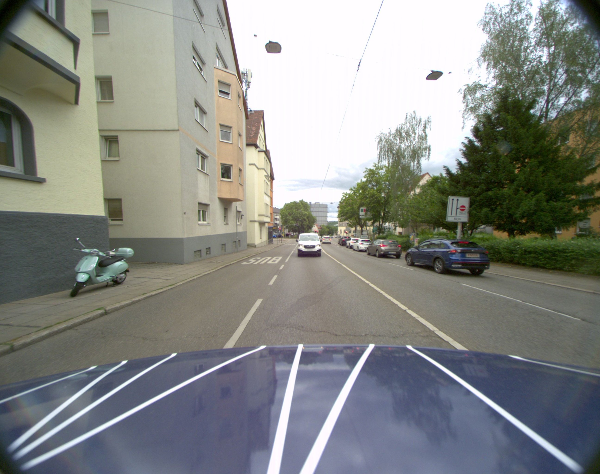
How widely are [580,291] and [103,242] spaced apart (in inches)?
613

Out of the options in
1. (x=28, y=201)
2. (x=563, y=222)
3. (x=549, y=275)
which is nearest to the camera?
(x=28, y=201)

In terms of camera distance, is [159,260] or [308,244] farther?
[308,244]

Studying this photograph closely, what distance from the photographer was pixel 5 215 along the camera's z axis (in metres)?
4.57

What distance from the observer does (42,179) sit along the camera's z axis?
5183 mm

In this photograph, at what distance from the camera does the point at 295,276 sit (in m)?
8.62

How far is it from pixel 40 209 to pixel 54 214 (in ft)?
0.99

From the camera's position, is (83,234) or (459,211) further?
(459,211)

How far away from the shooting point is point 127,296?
232 inches

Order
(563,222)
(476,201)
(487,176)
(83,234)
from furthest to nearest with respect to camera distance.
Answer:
(476,201)
(487,176)
(563,222)
(83,234)

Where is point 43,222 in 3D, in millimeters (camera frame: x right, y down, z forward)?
(-6287, -396, 5141)

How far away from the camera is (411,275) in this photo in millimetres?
9797

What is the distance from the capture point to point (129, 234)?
1101cm

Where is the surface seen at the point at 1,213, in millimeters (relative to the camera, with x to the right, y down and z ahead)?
(-6402, -555, 4503)

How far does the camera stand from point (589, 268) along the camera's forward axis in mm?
7753

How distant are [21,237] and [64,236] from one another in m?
0.83

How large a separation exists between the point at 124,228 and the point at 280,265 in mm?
8327

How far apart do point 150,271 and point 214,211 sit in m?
6.27

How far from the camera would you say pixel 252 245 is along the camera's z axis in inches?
1128

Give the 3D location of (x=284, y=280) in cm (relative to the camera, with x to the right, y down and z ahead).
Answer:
(-63, 155, 793)

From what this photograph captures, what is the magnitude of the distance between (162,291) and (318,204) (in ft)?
109

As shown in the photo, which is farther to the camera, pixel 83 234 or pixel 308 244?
pixel 308 244

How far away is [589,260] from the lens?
7.62 meters
